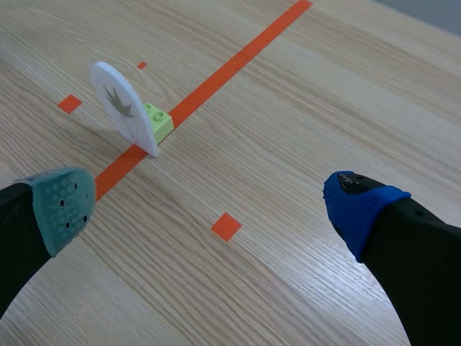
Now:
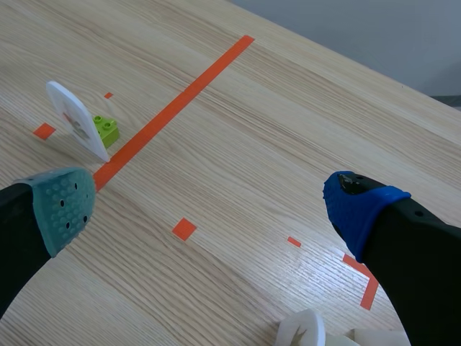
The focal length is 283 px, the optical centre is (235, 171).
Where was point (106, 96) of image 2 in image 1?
[139, 66]
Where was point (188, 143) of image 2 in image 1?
[232, 123]
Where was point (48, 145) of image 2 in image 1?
[72, 119]
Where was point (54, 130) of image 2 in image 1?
[80, 102]
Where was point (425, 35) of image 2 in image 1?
out of view
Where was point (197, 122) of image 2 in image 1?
[244, 97]
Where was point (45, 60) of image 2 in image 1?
[74, 26]
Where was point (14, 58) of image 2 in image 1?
[43, 23]
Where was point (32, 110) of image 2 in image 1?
[57, 80]
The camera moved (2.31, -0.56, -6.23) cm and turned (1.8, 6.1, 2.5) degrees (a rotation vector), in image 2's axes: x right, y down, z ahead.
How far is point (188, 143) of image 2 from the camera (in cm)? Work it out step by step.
In image 1: (232, 123)
Lens distortion: small
Corrected for the turn = (232, 123) rotated by (-1.8, -6.1, -2.5) degrees = (200, 133)
Disparity in x = 200 − 188 = 12 px
Pixels from centre = 200 − 235 = -35 px
Depth = (focal length × move right − pixels from centre × move ahead) / disparity = (283 × 2.31 − (-35) × (-6.23)) / 12 = (653.73 − 218.05) / 12 = 435.68 / 12 = 36.3 cm
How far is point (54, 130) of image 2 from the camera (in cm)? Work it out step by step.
In image 1: (80, 102)
Lens distortion: small
Corrected for the turn = (80, 102) rotated by (-1.8, -6.1, -2.5) degrees = (37, 115)
Disparity in x = 37 − 54 = -17 px
Pixels from centre = 37 − 235 = -198 px
Depth = (focal length × move right − pixels from centre × move ahead) / disparity = (283 × 2.31 − (-198) × (-6.23)) / (-17) = (653.73 − 1233.54) / (-17) = -579.81 / (-17) = 34.1 cm
